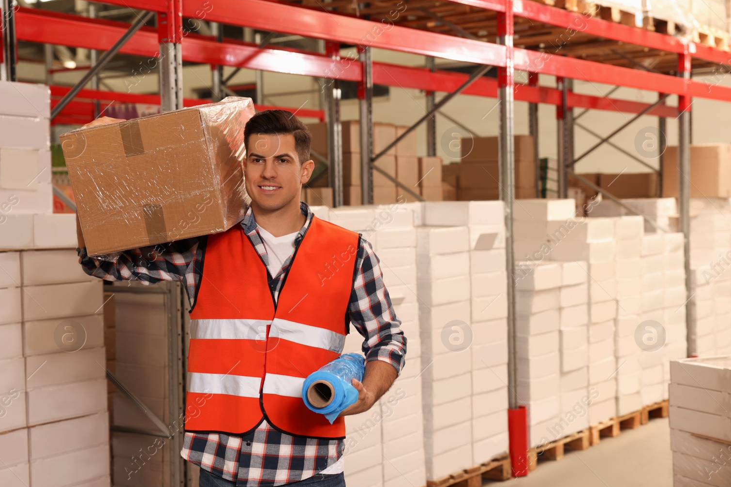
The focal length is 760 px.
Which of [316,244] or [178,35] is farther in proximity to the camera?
[178,35]

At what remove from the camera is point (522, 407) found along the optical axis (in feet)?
20.3

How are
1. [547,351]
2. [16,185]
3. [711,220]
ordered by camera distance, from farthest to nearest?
1. [711,220]
2. [547,351]
3. [16,185]

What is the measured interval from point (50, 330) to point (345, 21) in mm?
2851

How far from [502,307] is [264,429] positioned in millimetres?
3915

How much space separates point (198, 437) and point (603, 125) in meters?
14.0

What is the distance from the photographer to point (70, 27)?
478cm

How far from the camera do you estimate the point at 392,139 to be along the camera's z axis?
7368 millimetres

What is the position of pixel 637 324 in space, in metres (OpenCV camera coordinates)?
(2.69, 0.80, 7.50)

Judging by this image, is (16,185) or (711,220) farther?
(711,220)

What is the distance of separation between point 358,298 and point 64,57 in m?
16.4

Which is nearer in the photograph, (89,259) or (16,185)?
(89,259)

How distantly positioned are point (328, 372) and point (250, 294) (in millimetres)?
456

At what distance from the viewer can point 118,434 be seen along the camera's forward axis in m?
4.81

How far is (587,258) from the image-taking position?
691 cm

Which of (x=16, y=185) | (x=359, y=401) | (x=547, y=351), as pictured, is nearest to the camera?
(x=359, y=401)

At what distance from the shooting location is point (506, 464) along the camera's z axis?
604 cm

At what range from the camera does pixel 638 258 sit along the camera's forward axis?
7570mm

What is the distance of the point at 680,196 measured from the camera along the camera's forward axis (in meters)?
8.81

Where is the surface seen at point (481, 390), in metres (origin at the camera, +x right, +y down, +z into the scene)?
(0.89, 1.13, 5.84)

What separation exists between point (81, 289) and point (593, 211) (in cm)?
667

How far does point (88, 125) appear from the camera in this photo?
2636 millimetres

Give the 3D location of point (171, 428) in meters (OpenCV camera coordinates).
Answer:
(-1.14, 1.09, 4.47)
